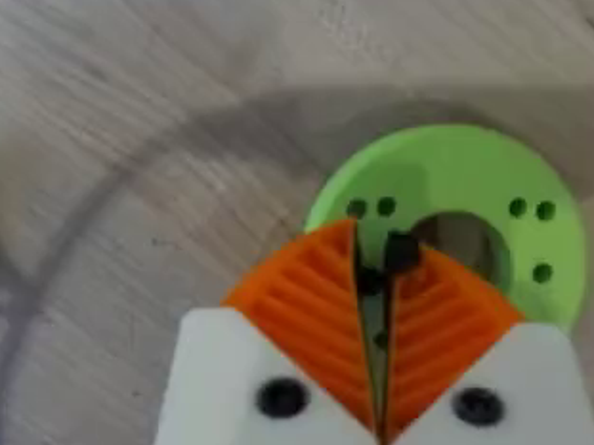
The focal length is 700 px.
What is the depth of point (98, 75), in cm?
21.7
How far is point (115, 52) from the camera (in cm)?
21.6
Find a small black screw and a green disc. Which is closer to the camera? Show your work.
Small black screw: pixel (478, 405), depth ≈ 14.1 cm
Green disc: pixel (440, 169), depth ≈ 19.8 cm
Comparison: 14.1 < 19.8
Closer to the camera: small black screw
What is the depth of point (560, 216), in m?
0.200
